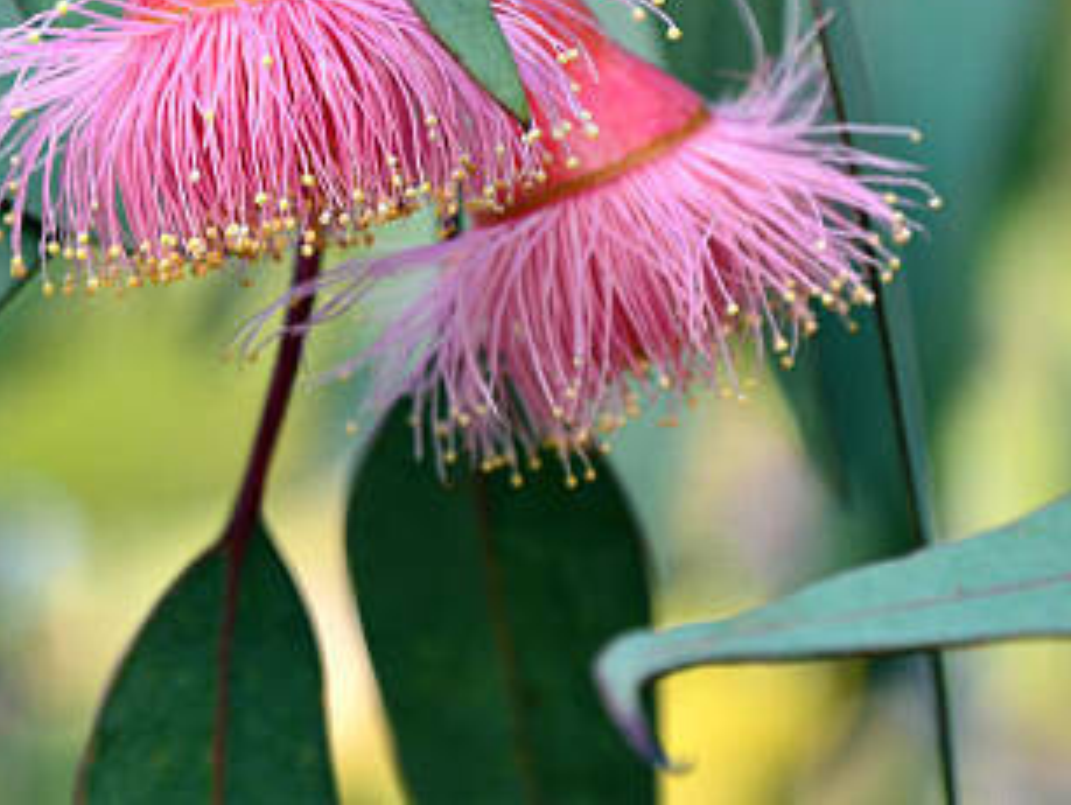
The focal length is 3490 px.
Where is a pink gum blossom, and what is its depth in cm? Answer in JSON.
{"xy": [642, 260], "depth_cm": 16.2}
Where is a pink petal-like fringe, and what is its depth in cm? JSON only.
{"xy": [236, 117], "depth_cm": 14.8}
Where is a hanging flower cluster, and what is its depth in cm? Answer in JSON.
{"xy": [397, 127], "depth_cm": 15.1}
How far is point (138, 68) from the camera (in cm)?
15.1
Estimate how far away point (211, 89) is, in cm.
14.8
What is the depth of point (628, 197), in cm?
16.0
